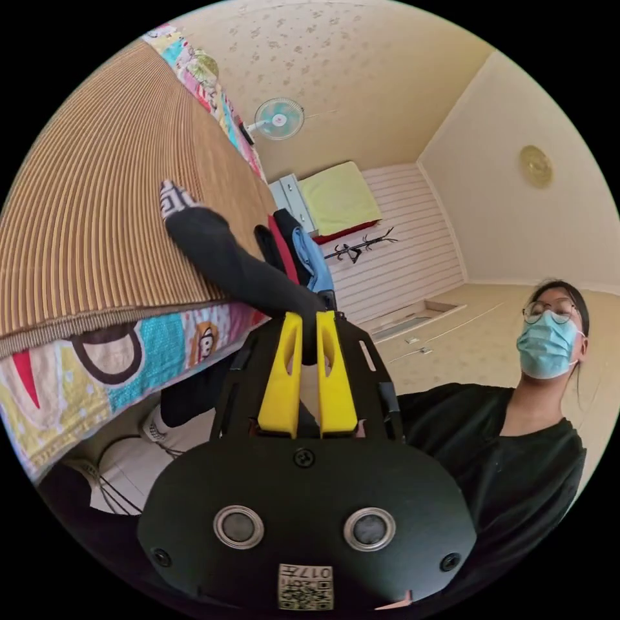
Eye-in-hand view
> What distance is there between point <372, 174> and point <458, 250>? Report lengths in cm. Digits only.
210
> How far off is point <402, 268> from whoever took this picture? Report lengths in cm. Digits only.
278
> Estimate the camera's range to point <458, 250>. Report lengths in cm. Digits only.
262
